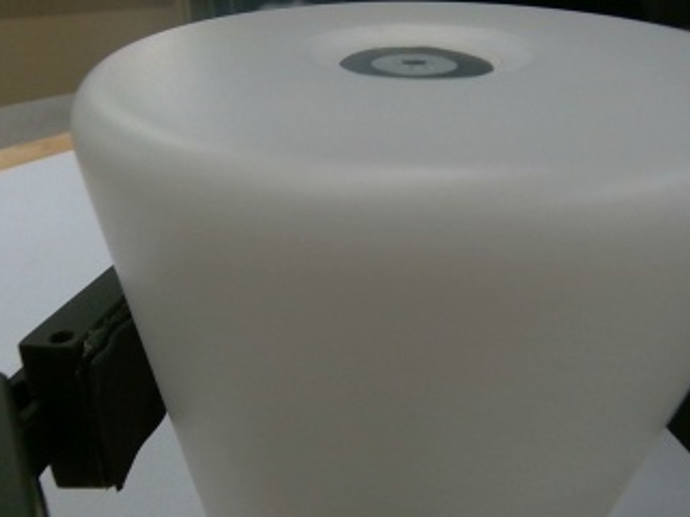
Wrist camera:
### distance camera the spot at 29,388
around 6.9 cm

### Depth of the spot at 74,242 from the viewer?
around 28.1 cm

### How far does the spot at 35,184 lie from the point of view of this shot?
around 33.1 cm

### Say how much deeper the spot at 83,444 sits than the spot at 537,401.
around 2.0 cm

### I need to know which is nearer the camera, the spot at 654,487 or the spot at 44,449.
the spot at 44,449

